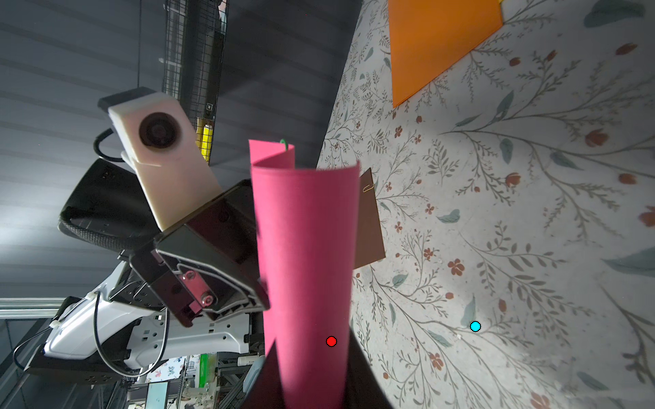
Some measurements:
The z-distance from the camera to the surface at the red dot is 0.054 metres.
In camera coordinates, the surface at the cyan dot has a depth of 0.212 metres.
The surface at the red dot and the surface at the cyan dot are 0.227 metres apart.
